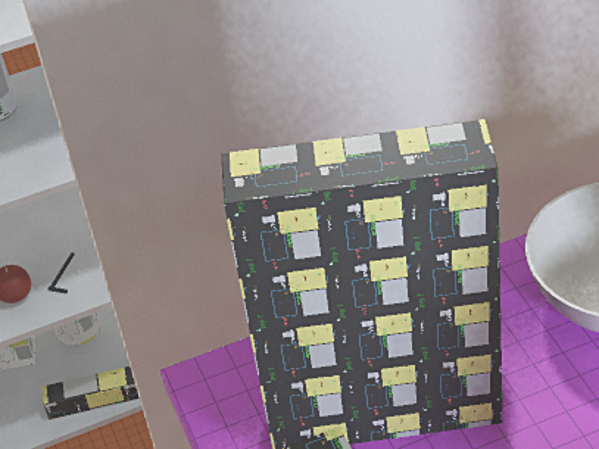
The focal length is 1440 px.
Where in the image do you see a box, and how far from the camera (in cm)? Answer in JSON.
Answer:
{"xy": [371, 281], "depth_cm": 106.0}

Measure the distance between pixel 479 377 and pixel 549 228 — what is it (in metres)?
0.200

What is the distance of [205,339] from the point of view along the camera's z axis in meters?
1.492

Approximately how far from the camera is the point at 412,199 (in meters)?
1.007

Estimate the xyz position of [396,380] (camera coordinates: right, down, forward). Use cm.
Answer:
(7.7, 12.4, 113.9)

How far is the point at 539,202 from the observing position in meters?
1.555

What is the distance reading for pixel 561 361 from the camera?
122.9 centimetres

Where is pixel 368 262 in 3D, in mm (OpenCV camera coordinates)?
(50, 28, 1046)

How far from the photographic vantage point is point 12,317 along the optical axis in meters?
2.293

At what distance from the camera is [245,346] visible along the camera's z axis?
128.3cm

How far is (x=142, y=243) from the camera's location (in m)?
1.378

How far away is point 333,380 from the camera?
44.61 inches
